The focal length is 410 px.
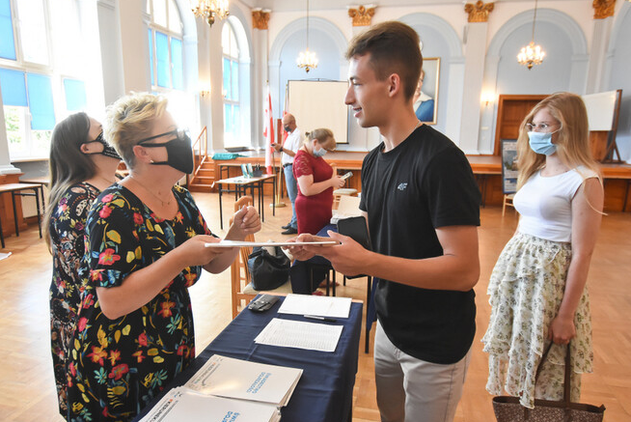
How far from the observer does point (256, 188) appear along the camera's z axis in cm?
1188

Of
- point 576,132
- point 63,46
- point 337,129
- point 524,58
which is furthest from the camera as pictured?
point 337,129

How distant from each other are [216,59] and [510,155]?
312 inches

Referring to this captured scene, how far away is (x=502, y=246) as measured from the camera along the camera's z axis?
5788mm

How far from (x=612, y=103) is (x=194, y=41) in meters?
10.4

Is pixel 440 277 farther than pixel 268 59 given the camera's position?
No

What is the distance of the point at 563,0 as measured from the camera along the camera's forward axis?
1122 cm

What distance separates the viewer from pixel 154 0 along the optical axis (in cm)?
995

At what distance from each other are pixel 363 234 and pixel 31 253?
5.51m

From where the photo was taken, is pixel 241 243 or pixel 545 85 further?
pixel 545 85

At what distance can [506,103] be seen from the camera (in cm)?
1195

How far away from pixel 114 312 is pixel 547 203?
1.56 m

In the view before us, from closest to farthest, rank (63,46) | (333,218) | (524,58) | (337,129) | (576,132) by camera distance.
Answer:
(576,132), (333,218), (63,46), (524,58), (337,129)

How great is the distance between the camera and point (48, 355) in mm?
2763

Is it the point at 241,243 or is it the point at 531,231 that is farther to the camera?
the point at 531,231

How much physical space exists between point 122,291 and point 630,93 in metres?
12.8

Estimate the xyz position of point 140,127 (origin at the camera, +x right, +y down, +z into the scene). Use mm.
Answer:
(-521, -246, 1228)

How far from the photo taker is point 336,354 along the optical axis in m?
1.32

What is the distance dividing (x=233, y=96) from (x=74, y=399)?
43.0 ft

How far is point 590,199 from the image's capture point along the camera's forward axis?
1496 mm

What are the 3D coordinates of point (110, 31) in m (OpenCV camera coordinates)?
(-3.86, -3.37, 7.84)

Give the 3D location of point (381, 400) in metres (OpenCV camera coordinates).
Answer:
(0.24, 0.69, 1.46)

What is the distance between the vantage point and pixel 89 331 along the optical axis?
1.15 meters
